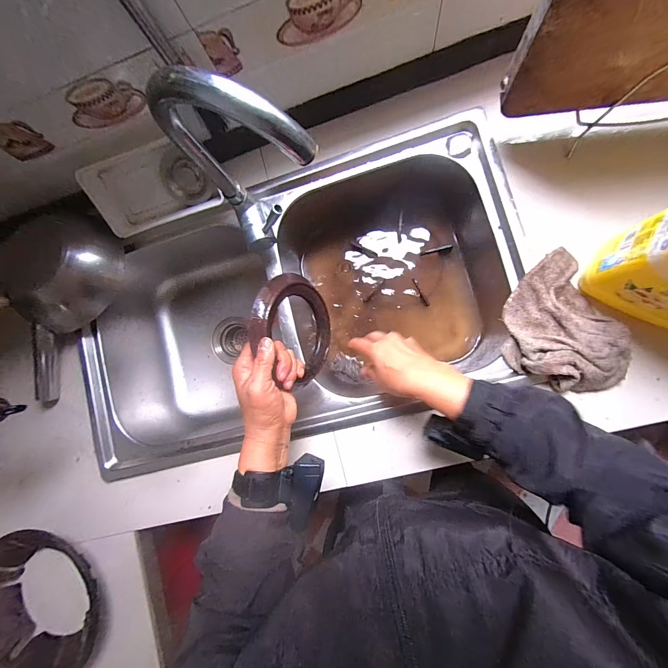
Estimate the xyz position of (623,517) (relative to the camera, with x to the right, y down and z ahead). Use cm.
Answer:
(22.4, 14.1, 23.7)

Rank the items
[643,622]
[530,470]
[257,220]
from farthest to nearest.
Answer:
[257,220]
[530,470]
[643,622]

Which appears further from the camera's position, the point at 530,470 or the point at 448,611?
the point at 530,470

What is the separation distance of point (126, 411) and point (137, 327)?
19.3 centimetres

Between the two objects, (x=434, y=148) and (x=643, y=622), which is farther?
(x=434, y=148)

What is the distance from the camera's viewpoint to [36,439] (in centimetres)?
62.6

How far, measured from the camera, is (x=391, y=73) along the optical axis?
476 millimetres

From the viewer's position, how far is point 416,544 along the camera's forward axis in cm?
22.9

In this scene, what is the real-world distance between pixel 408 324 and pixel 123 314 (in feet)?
1.937

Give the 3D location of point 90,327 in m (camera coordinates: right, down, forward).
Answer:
(-0.450, -0.012, 0.568)

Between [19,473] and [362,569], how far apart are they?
2.492 ft

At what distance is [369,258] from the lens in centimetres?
64.7

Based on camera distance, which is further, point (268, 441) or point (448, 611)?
point (268, 441)

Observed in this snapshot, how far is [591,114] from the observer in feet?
1.322

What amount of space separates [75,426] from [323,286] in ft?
2.024

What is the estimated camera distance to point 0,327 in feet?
2.111

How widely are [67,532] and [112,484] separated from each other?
10.8 centimetres

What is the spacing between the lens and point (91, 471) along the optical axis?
21.39 inches

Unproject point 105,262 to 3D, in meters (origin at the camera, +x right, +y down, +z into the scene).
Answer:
(-0.391, -0.122, 0.526)

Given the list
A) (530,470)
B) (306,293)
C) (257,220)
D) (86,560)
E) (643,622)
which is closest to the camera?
(643,622)

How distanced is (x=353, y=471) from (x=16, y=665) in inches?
26.23

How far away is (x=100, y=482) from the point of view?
543 millimetres

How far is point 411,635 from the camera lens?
0.187m
